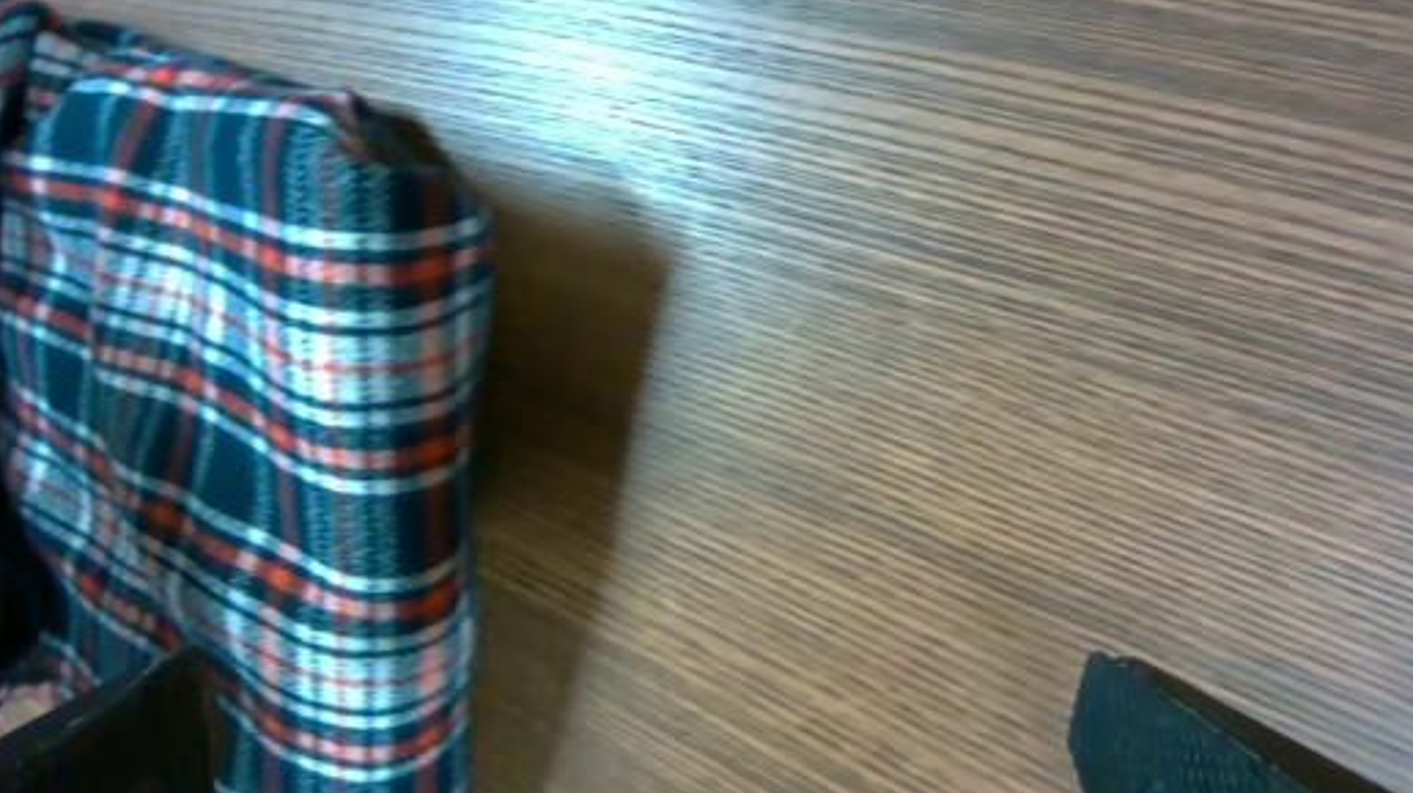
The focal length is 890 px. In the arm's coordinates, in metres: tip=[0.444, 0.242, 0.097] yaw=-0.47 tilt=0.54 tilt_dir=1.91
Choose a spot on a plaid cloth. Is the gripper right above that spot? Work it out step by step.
Plaid cloth: at (146, 264)
Where the gripper would land: (864, 503)
Gap right in the picture ≈ -0.173 m
Gap up in the picture ≈ 0.053 m
Picture right, in the arm's axes = (cos(yaw), sin(yaw)) = (cos(-0.47), sin(-0.47)) = (0.892, -0.453)
Picture up, in the arm's axes = (-sin(yaw), cos(yaw)) = (0.453, 0.892)
Move = gap right × picture right + gap up × picture up = -0.173 × (0.892, -0.453) + 0.053 × (0.453, 0.892) = (-0.130, 0.126) m
New position = tip + move = (0.444, 0.242) + (-0.130, 0.126) = (0.314, 0.368) m
Length of the move = √((-0.130)² + 0.126²) = 0.181 m
Lined up (within 0.02 m)? 0.181 ≥ 0.02, so no
